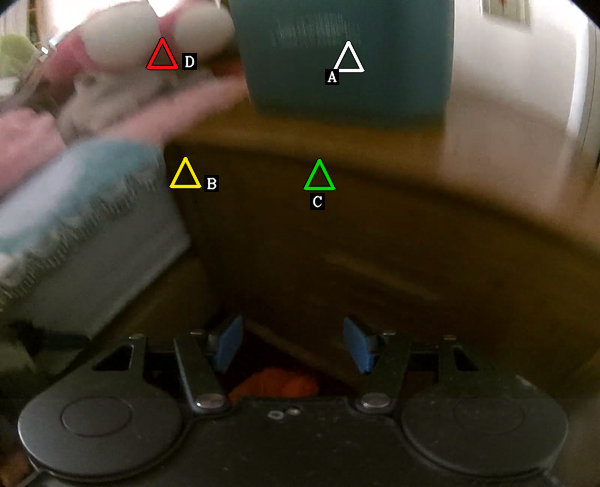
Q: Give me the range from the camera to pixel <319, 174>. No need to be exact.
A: ~202 mm
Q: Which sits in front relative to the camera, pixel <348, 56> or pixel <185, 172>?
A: pixel <348, 56>
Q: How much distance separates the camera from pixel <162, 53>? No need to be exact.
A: ~306 mm
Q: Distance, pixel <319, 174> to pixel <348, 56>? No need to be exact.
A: ~98 mm
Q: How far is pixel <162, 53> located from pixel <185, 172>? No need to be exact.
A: ~233 mm
